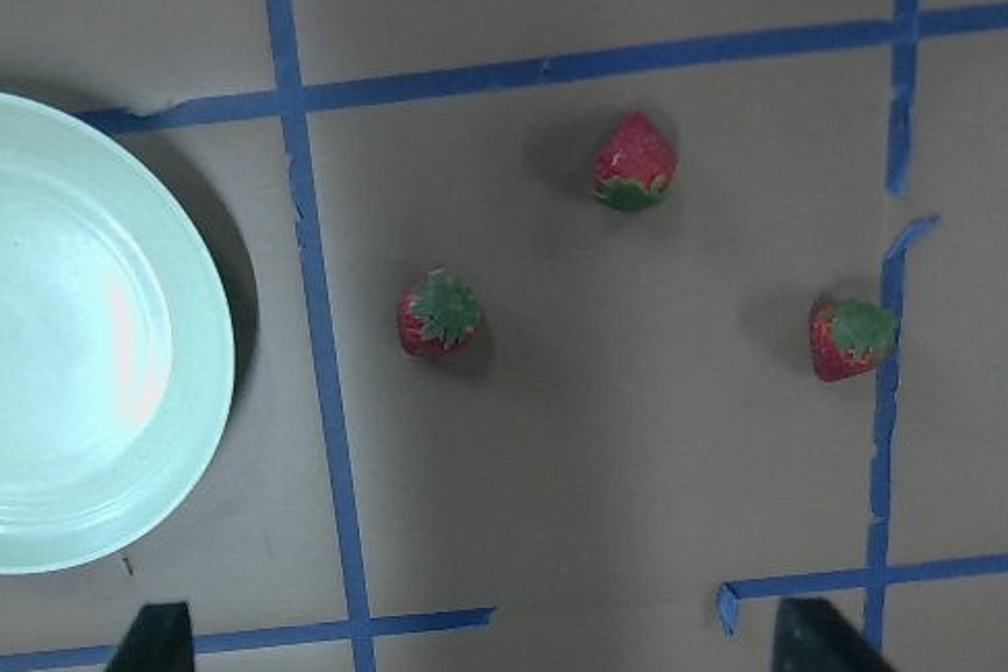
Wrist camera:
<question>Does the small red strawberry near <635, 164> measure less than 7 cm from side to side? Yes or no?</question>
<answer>Yes</answer>
